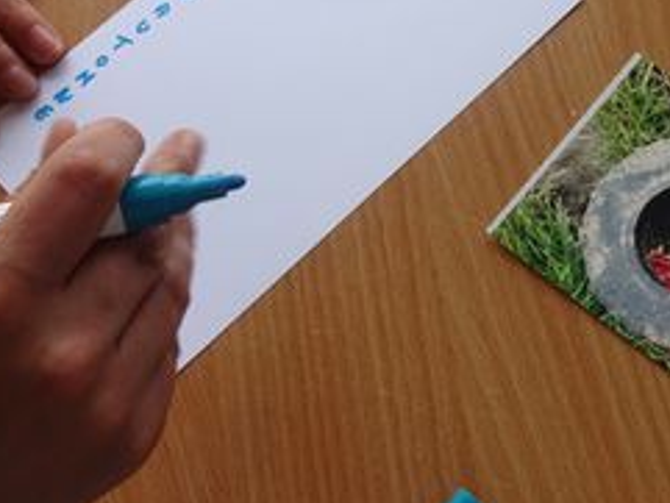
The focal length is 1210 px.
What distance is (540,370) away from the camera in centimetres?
62

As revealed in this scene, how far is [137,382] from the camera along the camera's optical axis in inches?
21.1

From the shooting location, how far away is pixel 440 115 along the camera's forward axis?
675 millimetres

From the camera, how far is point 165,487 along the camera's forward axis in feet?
2.09

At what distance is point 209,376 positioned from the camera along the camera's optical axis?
25.7 inches

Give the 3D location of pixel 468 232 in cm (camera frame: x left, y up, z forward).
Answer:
(-7, 1, 65)

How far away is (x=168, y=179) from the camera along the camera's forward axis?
52 cm

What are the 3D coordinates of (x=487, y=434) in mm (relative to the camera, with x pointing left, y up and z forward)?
(-78, -93, 615)

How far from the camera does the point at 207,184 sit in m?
0.52

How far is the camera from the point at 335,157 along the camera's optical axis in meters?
0.68

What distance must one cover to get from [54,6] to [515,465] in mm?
382

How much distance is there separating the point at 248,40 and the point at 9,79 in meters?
0.13

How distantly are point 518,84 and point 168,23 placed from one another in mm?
209

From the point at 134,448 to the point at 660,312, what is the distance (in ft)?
0.88

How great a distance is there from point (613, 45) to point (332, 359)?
24 cm

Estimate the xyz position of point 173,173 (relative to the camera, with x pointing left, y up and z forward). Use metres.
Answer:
(0.07, 0.04, 0.56)

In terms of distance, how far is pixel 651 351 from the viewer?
611 millimetres

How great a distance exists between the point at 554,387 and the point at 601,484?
0.05 metres
